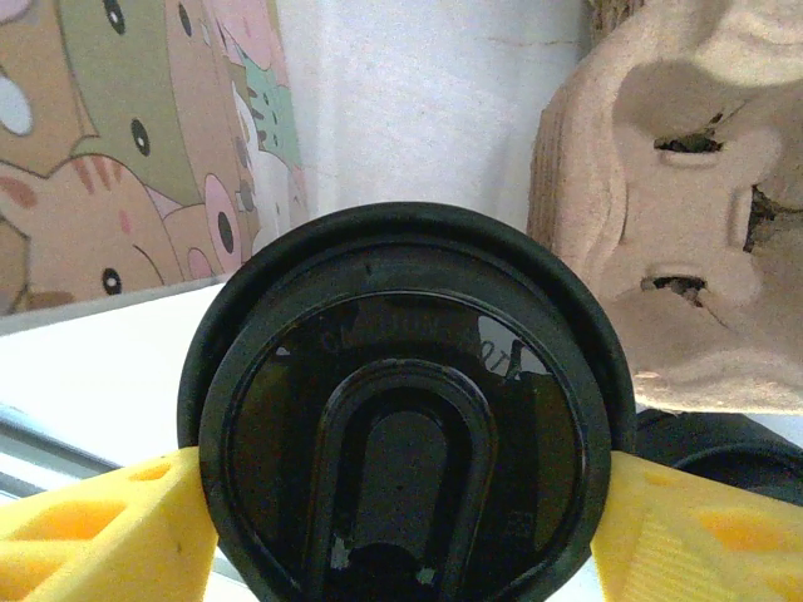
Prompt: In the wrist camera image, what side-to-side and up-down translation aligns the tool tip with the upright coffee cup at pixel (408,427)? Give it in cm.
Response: 0.0 centimeters to the right, then 1.8 centimeters up

